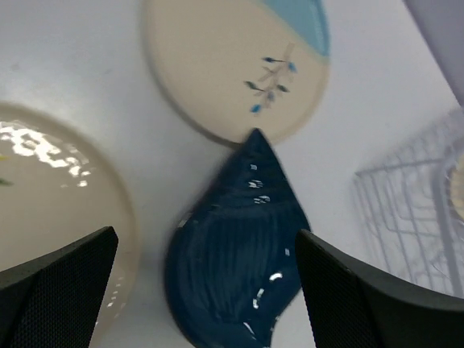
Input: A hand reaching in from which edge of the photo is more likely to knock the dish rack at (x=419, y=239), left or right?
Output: right
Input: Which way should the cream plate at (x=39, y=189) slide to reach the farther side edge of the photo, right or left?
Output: right
